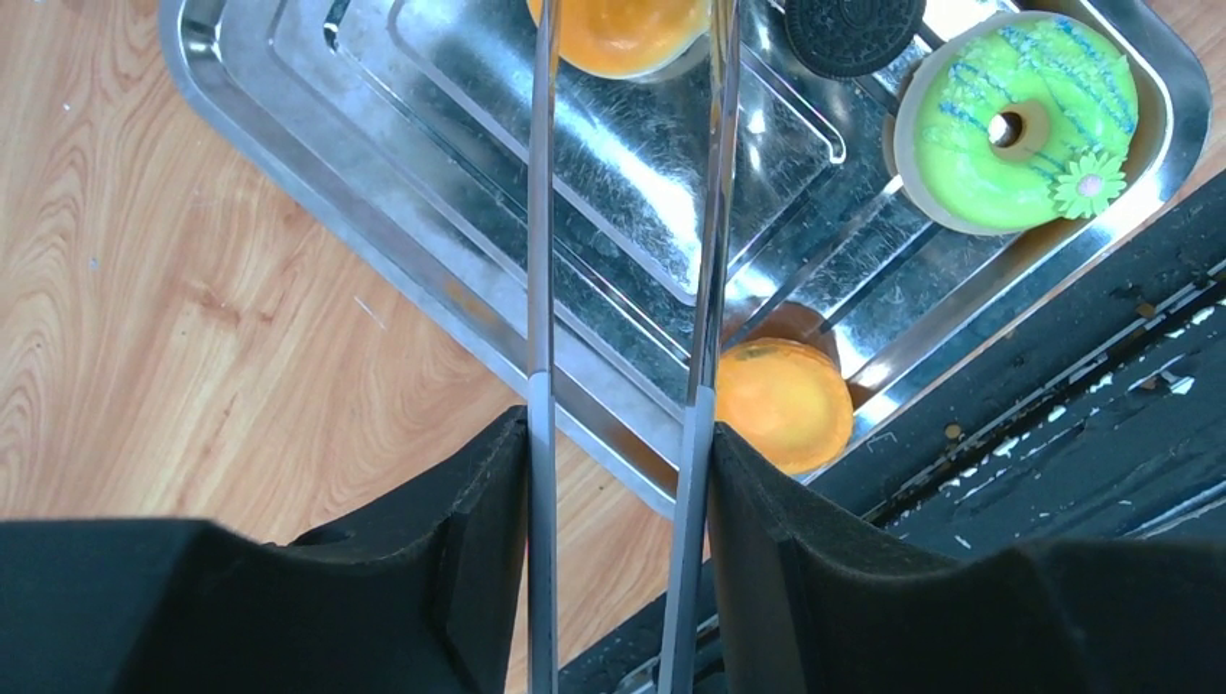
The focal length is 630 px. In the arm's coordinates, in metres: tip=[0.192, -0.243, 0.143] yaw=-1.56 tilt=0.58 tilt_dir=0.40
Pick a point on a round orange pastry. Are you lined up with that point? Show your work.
Round orange pastry: pixel (781, 405)
Spot straight below the gripper: (700, 299)
Gap right in the picture ~ 0.039 m
Gap up in the picture ~ -0.034 m
Picture right, in the arm's axes = (cos(yaw), sin(yaw)) = (cos(-1.56), sin(-1.56)) = (0.011, -1.000)
Picture up, in the arm's axes = (-sin(yaw), cos(yaw)) = (1.000, 0.011)
Move = gap right * picture right + gap up * picture up = 0.039 * (0.011, -1.000) + (-0.034) * (1.000, 0.011) = (-0.034, -0.039) m
Target = tip + move = (0.192, -0.243) + (-0.034, -0.039) = (0.158, -0.282) m
Distance to move = sqrt((-0.034)**2 + (-0.039)**2) = 0.052 m
Lined up (within 0.02 m)? 0.052 >= 0.02, so no
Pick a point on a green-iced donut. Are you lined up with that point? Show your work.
Green-iced donut: pixel (1014, 123)
Spot straight below the gripper: (700, 299)
Gap right in the picture ~ 0.105 m
Gap up in the picture ~ 0.074 m
Picture right, in the arm's axes = (cos(yaw), sin(yaw)) = (cos(-1.56), sin(-1.56)) = (0.011, -1.000)
Picture up, in the arm's axes = (-sin(yaw), cos(yaw)) = (1.000, 0.011)
Move = gap right * picture right + gap up * picture up = 0.105 * (0.011, -1.000) + 0.074 * (1.000, 0.011) = (0.075, -0.104) m
Target = tip + move = (0.192, -0.243) + (0.075, -0.104) = (0.267, -0.347) m
Distance to move = sqrt(0.075**2 + (-0.104)**2) = 0.128 m
Lined up (within 0.02 m)? 0.128 >= 0.02, so no
